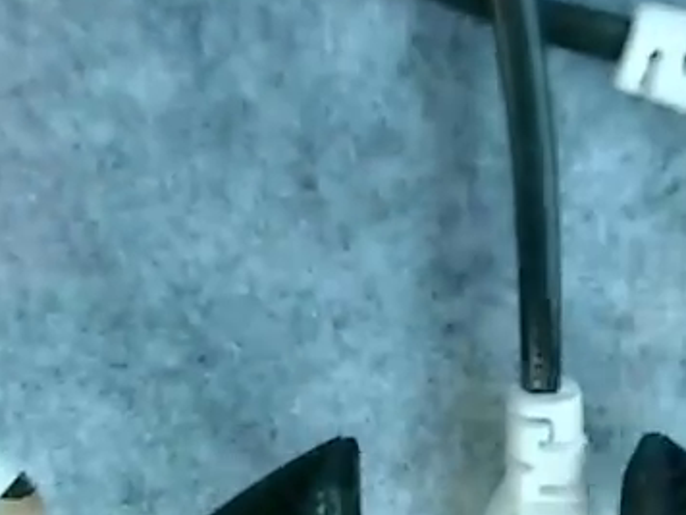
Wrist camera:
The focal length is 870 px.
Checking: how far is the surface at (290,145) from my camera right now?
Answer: It's roughly 11.1 centimeters from the lens.
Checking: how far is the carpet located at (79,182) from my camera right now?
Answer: It's roughly 11.9 centimeters from the lens.
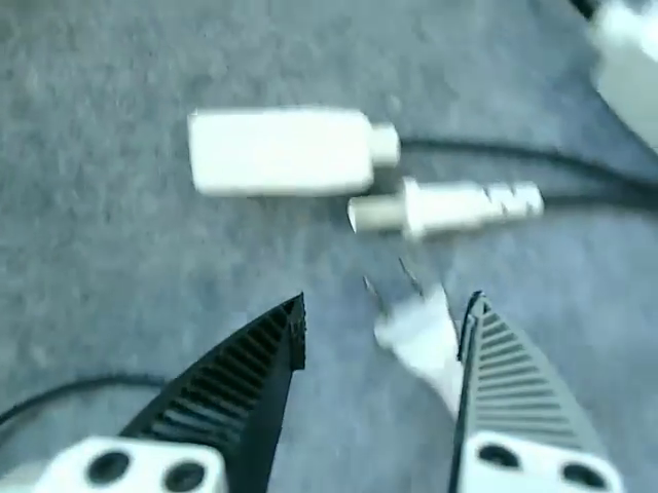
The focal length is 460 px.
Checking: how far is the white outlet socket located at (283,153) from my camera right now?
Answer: It's roughly 11.8 centimeters from the lens.
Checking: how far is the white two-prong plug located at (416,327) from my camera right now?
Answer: It's roughly 13.5 centimeters from the lens.
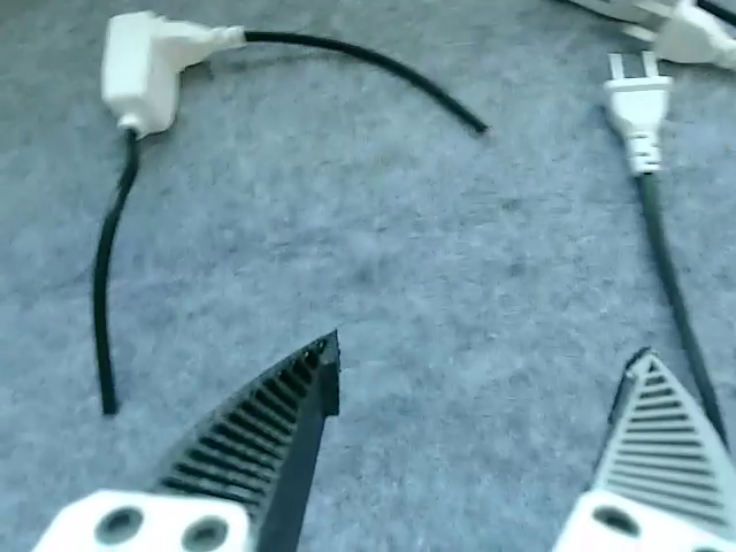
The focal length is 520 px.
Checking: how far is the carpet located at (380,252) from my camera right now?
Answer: It's roughly 20.6 centimeters from the lens.
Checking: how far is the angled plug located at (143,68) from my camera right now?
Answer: It's roughly 22.6 centimeters from the lens.
